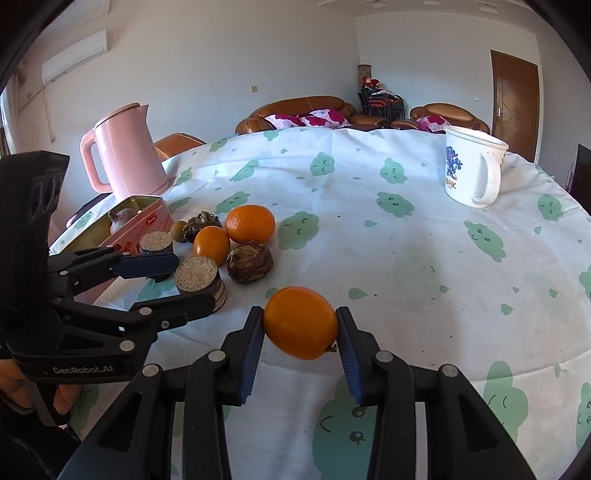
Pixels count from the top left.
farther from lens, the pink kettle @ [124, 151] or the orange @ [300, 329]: pink kettle
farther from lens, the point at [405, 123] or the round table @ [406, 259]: point at [405, 123]
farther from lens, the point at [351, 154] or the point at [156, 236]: point at [351, 154]
